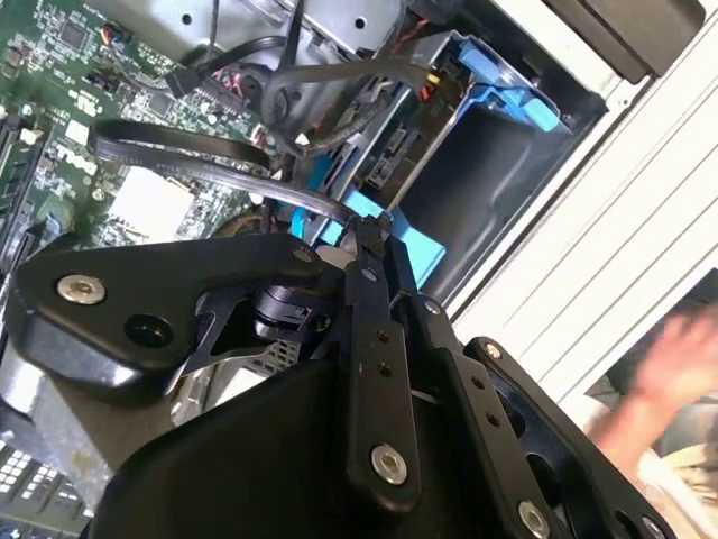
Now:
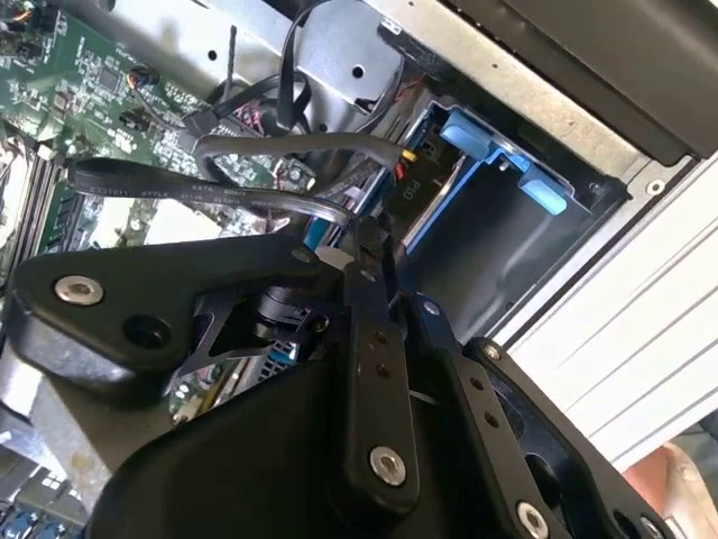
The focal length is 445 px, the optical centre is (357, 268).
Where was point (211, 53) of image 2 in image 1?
[185, 17]
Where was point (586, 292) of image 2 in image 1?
[527, 250]
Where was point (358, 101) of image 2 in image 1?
[358, 51]
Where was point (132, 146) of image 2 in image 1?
[97, 109]
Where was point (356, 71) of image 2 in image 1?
[358, 22]
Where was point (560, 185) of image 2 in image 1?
[551, 106]
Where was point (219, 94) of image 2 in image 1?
[195, 57]
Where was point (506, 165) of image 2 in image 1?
[494, 104]
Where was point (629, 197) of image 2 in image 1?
[607, 110]
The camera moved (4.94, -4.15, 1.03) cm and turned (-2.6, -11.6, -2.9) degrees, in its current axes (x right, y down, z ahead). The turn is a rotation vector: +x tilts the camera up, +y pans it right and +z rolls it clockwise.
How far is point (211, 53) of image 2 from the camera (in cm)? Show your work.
Match in image 1: (185, 17)
Lens distortion: small
With the camera's turn undone = (185, 17) rotated by (2.6, 11.6, 2.9) degrees = (292, -2)
Parallax in x = 292 - 211 = 81 px
Pixels from centre = 292 - 357 = -65 px
Depth = (focal length * move right - pixels from centre * move ahead) / parallax = (445 * 4.94 - (-65) * 1.03) / 81 = (2198.3 - (-66.95)) / 81 = 2265.25 / 81 = 28.0 cm
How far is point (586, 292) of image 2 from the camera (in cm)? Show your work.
Match in image 1: (527, 250)
Lens distortion: small
With the camera's turn undone = (527, 250) rotated by (2.6, 11.6, 2.9) degrees = (643, 239)
Parallax in x = 643 - 586 = 57 px
Pixels from centre = 643 - 357 = 286 px
Depth = (focal length * move right - pixels from centre * move ahead) / parallax = (445 * 4.94 - 286 * 1.03) / 57 = (2198.3 - 294.58) / 57 = 1903.72 / 57 = 33.4 cm
